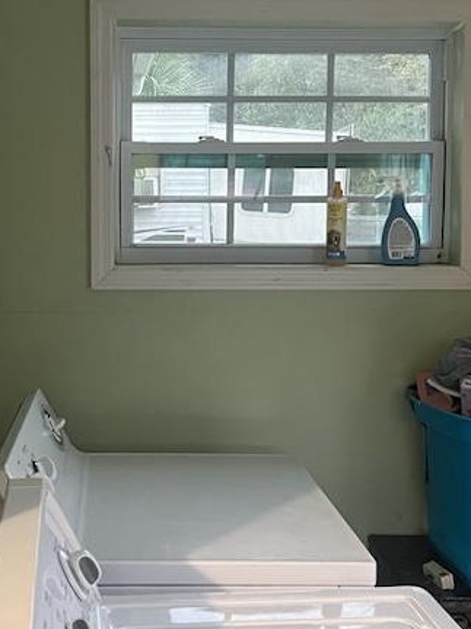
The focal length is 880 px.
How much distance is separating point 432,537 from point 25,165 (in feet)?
4.45

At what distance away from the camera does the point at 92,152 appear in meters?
2.13

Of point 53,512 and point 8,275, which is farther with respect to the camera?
point 8,275

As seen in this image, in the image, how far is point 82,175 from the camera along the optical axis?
2.15m

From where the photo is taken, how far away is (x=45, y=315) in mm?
2177

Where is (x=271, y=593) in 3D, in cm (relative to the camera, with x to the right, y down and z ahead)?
(6, 45, 147)

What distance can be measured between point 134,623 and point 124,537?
27 centimetres

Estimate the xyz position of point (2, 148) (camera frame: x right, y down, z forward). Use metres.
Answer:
(-0.58, -0.41, 2.11)

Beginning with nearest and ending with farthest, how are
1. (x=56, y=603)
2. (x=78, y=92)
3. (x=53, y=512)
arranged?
(x=56, y=603) → (x=53, y=512) → (x=78, y=92)

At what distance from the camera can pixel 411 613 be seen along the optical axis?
1.43 meters

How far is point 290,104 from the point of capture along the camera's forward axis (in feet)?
7.65

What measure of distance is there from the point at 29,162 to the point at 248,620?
1.24 meters

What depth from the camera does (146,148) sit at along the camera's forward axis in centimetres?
227

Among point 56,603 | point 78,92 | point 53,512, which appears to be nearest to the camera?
point 56,603

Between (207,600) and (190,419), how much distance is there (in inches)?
33.6

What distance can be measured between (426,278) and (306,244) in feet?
1.06

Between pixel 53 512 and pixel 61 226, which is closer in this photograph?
pixel 53 512

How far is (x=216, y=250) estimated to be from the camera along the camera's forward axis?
92.1 inches

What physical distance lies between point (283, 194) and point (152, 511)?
3.22 feet

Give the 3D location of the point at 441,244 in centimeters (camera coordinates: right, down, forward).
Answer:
(55, -19, 240)

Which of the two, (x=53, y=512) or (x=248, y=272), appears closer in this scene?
(x=53, y=512)

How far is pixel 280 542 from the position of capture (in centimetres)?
162

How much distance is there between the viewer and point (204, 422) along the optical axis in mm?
2253
